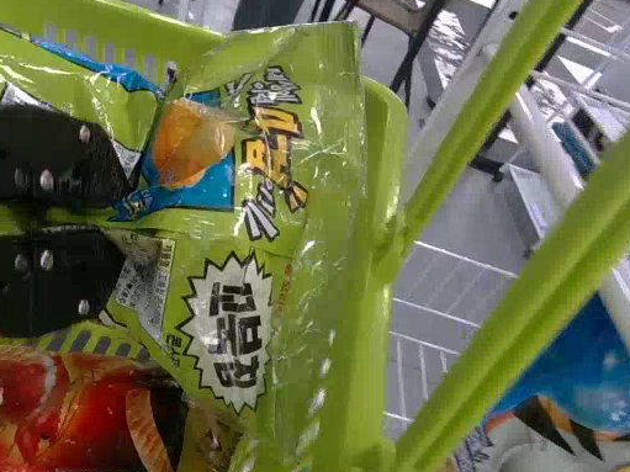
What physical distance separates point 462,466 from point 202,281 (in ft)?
0.875

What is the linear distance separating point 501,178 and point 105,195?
237.3 centimetres

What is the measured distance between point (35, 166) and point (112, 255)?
3.6 centimetres

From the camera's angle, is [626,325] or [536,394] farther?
[536,394]

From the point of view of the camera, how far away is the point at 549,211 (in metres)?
2.045

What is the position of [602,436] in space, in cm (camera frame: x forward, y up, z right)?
(28.0, -11.2, 16.0)

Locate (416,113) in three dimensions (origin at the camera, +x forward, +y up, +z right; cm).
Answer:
(248.8, 62.8, 51.5)

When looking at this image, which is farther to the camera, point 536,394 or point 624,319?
point 536,394

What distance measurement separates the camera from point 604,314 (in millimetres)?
294

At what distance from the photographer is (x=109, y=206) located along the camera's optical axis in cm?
14.8

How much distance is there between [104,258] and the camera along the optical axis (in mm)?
146

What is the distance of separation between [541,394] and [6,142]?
1.062 ft

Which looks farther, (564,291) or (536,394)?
(536,394)

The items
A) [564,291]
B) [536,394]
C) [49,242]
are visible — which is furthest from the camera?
[536,394]

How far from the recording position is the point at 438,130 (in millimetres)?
353

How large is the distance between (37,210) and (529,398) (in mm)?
309

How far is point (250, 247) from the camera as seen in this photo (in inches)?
6.31

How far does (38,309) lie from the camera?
0.127 m

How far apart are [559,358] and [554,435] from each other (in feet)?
0.155

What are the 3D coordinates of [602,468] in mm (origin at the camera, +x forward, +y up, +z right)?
(274, -127, 156)

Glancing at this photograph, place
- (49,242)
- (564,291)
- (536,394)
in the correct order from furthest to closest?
(536,394) > (49,242) > (564,291)

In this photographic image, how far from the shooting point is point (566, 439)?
0.293m

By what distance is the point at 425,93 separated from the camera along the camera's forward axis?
269.7 centimetres
